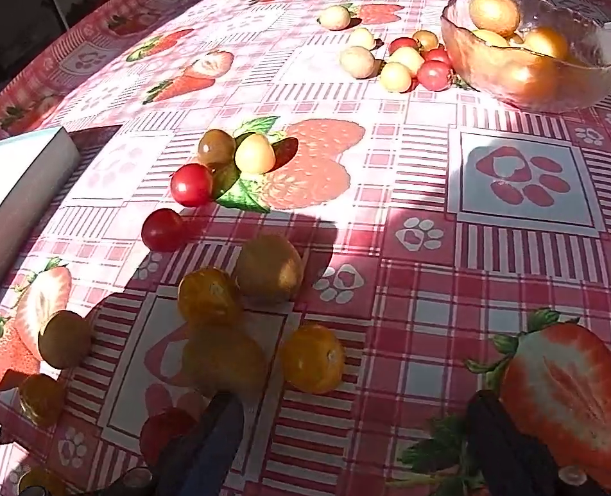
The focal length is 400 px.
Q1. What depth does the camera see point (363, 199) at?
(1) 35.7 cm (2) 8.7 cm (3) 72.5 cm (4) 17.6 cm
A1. (4) 17.6 cm

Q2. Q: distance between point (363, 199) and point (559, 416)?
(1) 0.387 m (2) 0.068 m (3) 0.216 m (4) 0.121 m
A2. (4) 0.121 m

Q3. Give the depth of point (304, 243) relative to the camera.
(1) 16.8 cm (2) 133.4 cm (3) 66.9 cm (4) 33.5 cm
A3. (1) 16.8 cm

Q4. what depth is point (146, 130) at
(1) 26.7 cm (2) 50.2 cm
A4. (1) 26.7 cm

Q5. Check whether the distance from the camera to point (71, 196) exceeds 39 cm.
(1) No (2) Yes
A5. (1) No

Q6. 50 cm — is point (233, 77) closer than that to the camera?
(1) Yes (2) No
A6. (1) Yes

